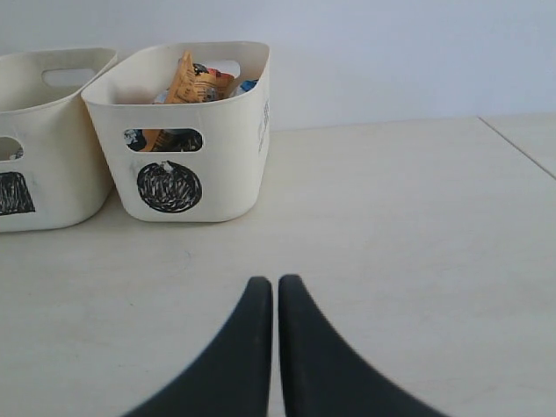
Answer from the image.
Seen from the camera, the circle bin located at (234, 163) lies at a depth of 44 cm.
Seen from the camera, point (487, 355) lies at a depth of 33 cm.
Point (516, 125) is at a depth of 67 cm.
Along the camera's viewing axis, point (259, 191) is 54 cm out.
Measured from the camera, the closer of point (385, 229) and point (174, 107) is point (174, 107).
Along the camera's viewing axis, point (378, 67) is 64 cm out.
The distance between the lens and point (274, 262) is 43 cm.
